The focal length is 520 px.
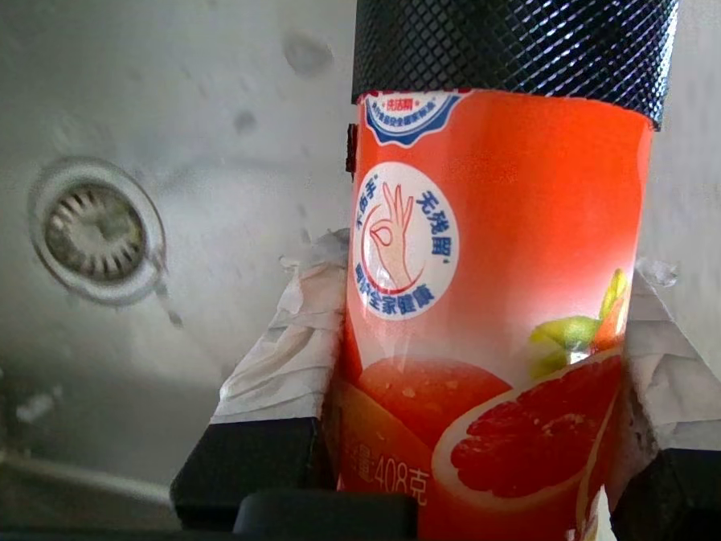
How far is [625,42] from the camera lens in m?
0.08

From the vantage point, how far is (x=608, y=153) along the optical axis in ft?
0.27

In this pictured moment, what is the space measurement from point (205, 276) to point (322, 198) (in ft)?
0.38

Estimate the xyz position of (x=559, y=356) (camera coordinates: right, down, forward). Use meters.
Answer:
(0.034, 0.015, 0.085)

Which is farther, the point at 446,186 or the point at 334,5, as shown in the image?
the point at 334,5

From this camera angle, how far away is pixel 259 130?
389 millimetres

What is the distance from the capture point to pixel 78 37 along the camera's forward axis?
0.40 meters

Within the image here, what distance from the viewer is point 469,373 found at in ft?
0.28

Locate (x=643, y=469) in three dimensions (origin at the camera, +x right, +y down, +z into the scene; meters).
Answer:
(0.047, 0.033, 0.082)

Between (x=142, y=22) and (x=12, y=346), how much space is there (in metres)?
0.30

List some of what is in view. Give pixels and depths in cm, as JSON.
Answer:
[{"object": "orange bottle", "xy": [495, 315], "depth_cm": 8.4}]

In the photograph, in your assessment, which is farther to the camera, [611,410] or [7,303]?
[7,303]

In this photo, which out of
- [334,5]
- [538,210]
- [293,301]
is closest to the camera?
[538,210]

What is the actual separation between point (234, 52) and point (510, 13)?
1.123ft

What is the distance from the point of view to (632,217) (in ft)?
0.28

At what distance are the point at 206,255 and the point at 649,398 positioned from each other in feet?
1.25

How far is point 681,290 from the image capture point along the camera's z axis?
0.15 metres

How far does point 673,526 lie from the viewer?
71 mm
